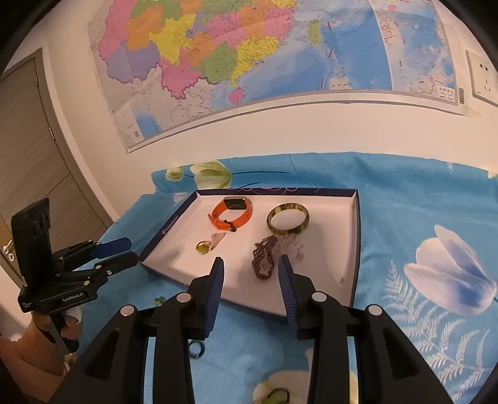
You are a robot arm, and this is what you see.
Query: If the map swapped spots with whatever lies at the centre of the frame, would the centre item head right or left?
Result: left
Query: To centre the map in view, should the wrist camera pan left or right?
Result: left
